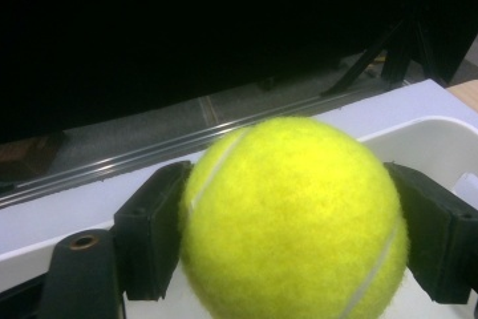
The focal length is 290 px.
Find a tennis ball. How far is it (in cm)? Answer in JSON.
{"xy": [295, 234], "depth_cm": 6.5}
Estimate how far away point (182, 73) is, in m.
1.032
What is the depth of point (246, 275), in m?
0.066
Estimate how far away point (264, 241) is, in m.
0.066
